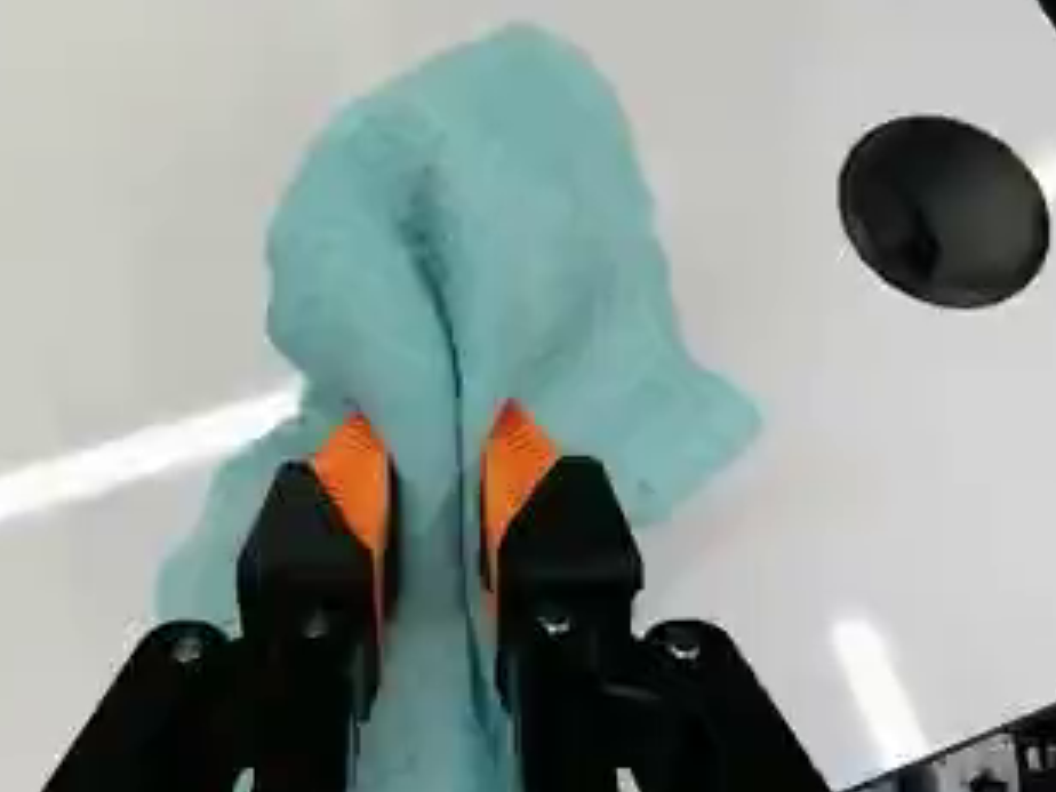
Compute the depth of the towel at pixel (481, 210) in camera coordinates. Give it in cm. 16.2 cm
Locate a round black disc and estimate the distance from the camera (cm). (941, 210), 35.1 cm
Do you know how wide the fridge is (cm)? I can't tell, because I don't see any fridge.
